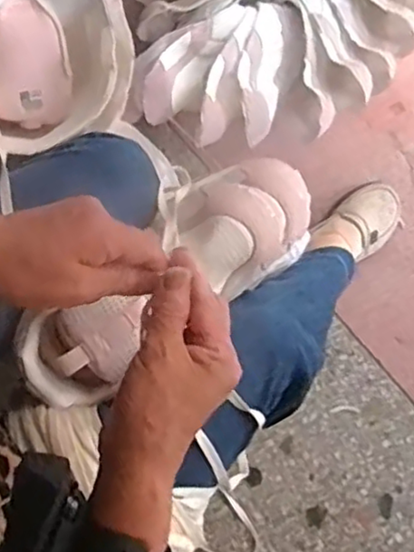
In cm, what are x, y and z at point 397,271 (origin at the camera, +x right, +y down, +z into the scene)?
(29.1, -1.2, 105.0)

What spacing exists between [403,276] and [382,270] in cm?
3.5

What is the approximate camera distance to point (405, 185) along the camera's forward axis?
1074 millimetres

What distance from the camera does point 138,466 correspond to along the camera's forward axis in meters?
0.34

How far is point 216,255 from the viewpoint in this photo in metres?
0.54

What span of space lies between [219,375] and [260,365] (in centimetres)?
19.3

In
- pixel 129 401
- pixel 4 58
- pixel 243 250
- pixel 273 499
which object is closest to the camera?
pixel 129 401

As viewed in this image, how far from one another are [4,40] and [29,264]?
335mm

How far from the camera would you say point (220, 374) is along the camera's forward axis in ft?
1.21

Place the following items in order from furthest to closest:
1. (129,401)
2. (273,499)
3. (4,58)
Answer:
(273,499), (4,58), (129,401)

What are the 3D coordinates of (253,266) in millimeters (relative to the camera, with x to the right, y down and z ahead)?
(38, -10, 560)

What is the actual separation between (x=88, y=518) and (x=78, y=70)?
0.43 meters

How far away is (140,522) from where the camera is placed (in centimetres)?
34.2

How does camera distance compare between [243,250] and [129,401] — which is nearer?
[129,401]

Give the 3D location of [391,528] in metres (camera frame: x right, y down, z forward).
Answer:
(0.260, 0.358, 1.015)

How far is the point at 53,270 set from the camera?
347 mm

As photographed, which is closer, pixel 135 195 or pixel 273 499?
pixel 135 195

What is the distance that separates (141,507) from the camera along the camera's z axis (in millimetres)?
343

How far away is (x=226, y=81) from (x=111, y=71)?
28.7cm

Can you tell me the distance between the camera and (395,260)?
1.05 meters

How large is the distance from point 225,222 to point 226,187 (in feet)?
0.11

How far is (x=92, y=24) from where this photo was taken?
58.8cm
